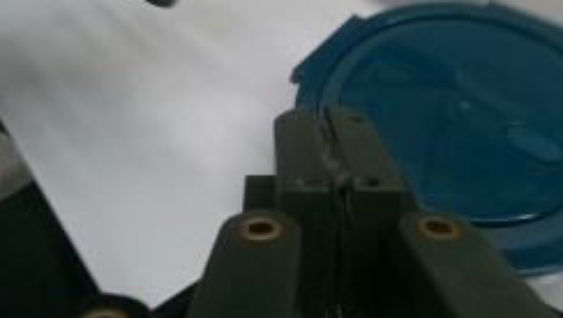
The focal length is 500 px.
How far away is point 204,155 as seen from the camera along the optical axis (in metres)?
0.30

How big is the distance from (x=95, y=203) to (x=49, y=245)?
8.8 cm

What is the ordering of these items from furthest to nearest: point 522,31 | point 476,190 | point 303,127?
point 522,31 > point 476,190 > point 303,127

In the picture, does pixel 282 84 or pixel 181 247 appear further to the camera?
pixel 282 84

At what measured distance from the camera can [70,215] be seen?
282mm

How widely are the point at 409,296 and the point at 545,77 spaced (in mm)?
190

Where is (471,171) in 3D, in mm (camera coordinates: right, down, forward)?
(74, 5, 197)

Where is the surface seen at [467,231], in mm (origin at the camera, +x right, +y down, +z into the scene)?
(26, 10, 71)

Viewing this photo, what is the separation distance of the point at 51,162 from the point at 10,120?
5.1cm

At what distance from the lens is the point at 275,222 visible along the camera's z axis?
0.244 ft

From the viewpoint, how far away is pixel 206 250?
0.27 meters

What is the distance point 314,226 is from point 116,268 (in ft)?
0.69

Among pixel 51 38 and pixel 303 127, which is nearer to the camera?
pixel 303 127

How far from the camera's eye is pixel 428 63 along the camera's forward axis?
230 mm

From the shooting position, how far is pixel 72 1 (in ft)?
1.28

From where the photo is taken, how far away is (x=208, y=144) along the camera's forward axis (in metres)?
0.30

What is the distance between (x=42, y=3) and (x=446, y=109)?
33.3 cm

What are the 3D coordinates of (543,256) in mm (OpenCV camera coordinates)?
(91, 34, 178)

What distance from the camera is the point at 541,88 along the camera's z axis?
0.22m

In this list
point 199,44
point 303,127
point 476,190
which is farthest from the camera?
point 199,44

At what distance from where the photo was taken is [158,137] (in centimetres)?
30.9
